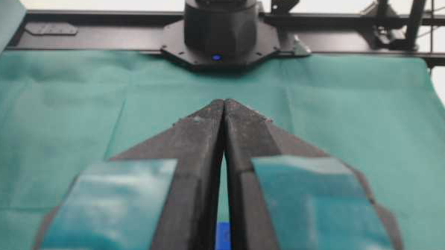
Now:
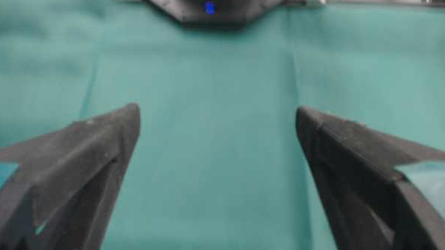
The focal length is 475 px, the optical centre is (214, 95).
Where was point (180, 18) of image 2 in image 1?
[193, 62]
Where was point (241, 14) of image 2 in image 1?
[241, 61]
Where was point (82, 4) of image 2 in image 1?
[113, 58]
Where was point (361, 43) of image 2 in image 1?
[341, 81]
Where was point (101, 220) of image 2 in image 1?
on the gripper
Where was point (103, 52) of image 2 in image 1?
[130, 90]
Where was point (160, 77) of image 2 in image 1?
[178, 106]
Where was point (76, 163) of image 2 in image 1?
on the gripper
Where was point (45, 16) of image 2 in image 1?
[83, 67]
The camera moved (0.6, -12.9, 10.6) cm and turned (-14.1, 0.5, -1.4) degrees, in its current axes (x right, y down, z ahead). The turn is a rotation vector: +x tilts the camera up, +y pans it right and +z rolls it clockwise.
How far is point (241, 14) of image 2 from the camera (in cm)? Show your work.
In image 1: (241, 61)
Lens distortion: small
With the camera's turn undone = (241, 61) rotated by (14.1, -0.5, 1.4) degrees = (240, -60)
Shift in y = -60 − 14 = -74 px
Pixels from centre = -60 − 95 = -155 px
Depth = (focal length × move down − pixels from centre × move ahead) / shift = (475 × (-12.9) − (-155) × 10.6) / (-74) = (-6127.5 − (-1643)) / (-74) = -4484.5 / (-74) = 60.6 cm
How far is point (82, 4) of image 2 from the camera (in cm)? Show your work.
In image 1: (113, 58)
Lens distortion: small
With the camera's turn undone = (113, 58) rotated by (14.1, -0.5, 1.4) degrees = (106, -67)
Shift in y = -67 − 4 = -71 px
Pixels from centre = -67 − 95 = -162 px
Depth = (focal length × move down − pixels from centre × move ahead) / shift = (475 × (-12.9) − (-162) × 10.6) / (-71) = (-6127.5 − (-1717.2)) / (-71) = -4410.3 / (-71) = 62.1 cm
